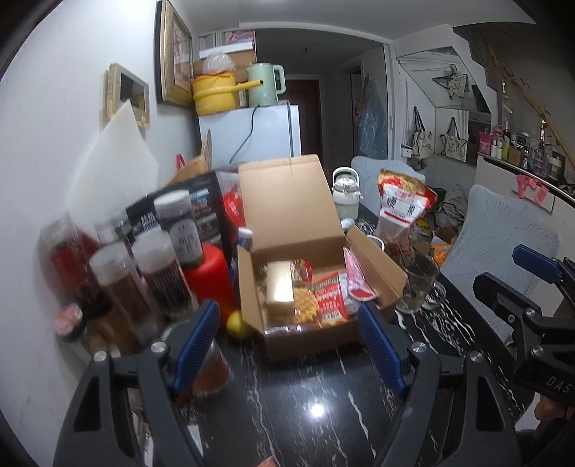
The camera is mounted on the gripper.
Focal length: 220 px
Q: In this image, which is closer: the spot at <421, 86> or the spot at <329, 286>?
A: the spot at <329, 286>
Q: Depth check: is the spot at <456, 177> in front of the spot at <295, 429> from the camera's point of view? Reply YES or NO.
A: NO
Q: From the camera, how far is the spot at <347, 74>?
A: about 250 centimetres
Q: Guess how far the spot at <219, 135> is from the lens.
A: about 97 centimetres
